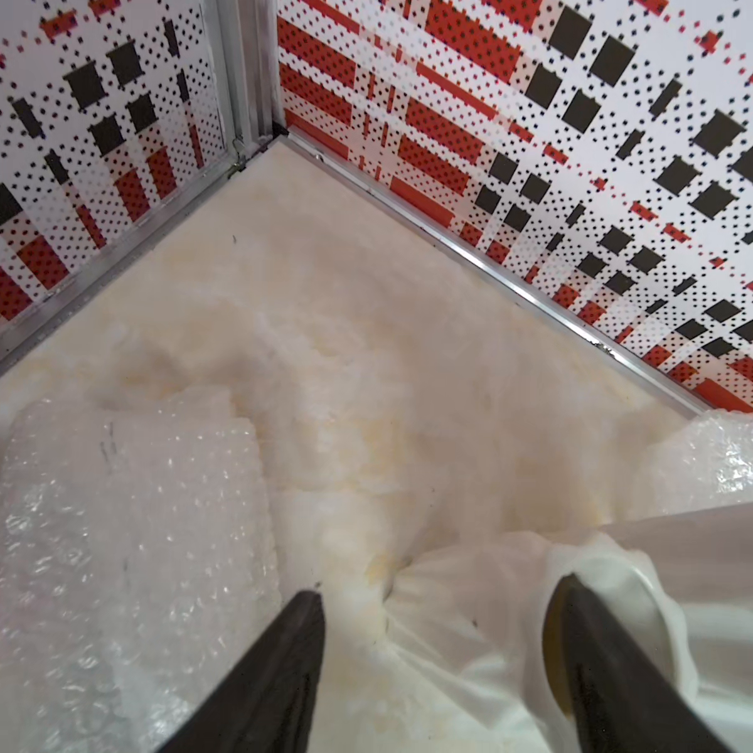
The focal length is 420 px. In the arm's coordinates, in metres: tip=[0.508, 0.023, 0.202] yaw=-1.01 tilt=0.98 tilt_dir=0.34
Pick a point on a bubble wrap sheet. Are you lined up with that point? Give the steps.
Bubble wrap sheet: pixel (131, 589)
Going straight down, the gripper lands at: (345, 608)
Gap right in the picture: about -0.088 m
Gap up in the picture: about 0.007 m
Picture right, in the arm's axes = (cos(yaw), sin(yaw)) = (cos(-1.01), sin(-1.01)) = (0.532, -0.847)
Picture up, in the arm's axes = (-sin(yaw), cos(yaw)) = (0.847, 0.532)
Move = gap right * picture right + gap up * picture up = -0.088 * (0.532, -0.847) + 0.007 * (0.847, 0.532) = (-0.041, 0.078) m
New position = tip + move = (0.508, 0.023) + (-0.041, 0.078) = (0.467, 0.101) m
Length of the move = sqrt((-0.041)^2 + 0.078^2) = 0.088 m
Lined up (within 0.02 m)? 0.088 >= 0.02, so no
